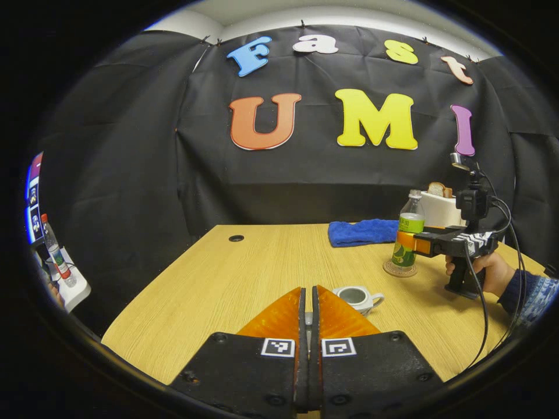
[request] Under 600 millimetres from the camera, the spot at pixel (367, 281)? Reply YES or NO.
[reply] YES
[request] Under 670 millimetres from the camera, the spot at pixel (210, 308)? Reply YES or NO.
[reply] YES
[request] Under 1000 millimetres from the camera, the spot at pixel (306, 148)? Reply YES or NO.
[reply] YES
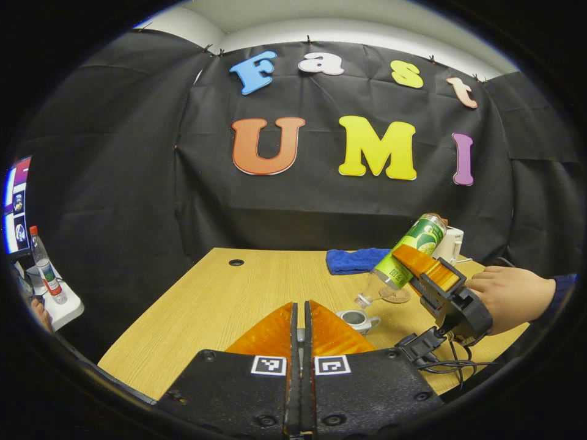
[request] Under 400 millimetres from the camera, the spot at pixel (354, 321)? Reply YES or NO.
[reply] YES
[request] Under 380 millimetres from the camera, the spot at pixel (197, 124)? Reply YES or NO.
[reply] NO
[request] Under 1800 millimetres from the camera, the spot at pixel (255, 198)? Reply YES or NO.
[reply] YES
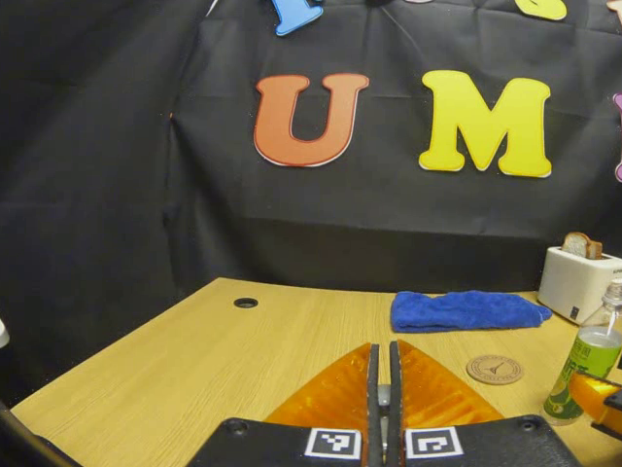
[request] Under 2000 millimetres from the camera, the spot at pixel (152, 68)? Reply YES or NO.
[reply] YES
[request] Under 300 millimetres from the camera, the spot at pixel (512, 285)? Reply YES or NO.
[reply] NO
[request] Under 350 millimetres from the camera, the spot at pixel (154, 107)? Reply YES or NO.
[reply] NO
